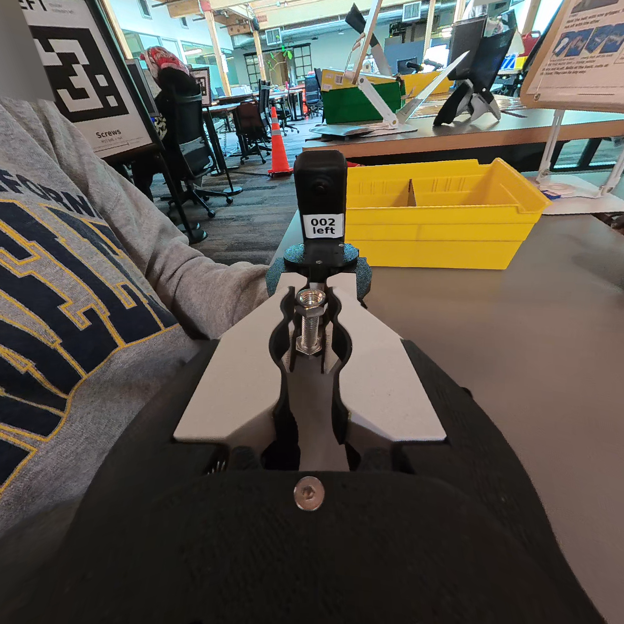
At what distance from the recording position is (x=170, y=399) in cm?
7.3

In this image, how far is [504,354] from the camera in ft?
0.92

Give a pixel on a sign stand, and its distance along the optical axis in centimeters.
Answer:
(574, 50), 48.3 centimeters

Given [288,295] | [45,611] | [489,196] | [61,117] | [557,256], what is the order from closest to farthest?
[45,611]
[288,295]
[61,117]
[557,256]
[489,196]

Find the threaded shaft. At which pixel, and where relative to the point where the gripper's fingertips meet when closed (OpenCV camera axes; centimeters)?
(308, 329), offset (-0.2, 2.3, -0.4)

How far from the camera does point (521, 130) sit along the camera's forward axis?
60.2 centimetres

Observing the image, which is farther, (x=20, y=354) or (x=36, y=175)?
(x=36, y=175)

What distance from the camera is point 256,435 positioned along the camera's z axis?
0.07 meters

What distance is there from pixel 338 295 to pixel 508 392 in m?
0.23

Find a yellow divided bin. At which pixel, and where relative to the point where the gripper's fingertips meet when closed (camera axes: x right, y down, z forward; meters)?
[439,236], offset (0.178, -0.092, 0.213)

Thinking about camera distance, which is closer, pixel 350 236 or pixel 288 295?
pixel 288 295

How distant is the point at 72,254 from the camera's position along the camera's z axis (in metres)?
0.22

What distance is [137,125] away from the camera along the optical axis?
68.4cm

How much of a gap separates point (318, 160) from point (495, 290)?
0.992 feet

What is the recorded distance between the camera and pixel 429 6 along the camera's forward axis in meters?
4.52

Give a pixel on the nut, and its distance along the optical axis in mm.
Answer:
[310, 302], 140 mm

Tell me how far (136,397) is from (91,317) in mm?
84

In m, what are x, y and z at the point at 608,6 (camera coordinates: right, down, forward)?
(0.492, -0.508, 0.434)

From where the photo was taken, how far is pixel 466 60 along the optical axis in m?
1.97

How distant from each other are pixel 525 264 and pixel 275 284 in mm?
396

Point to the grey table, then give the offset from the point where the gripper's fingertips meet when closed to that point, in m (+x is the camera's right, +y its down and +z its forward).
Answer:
(489, 337), offset (0.204, 0.043, 0.147)

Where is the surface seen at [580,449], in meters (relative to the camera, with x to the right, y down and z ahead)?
(0.214, 0.109, 0.208)
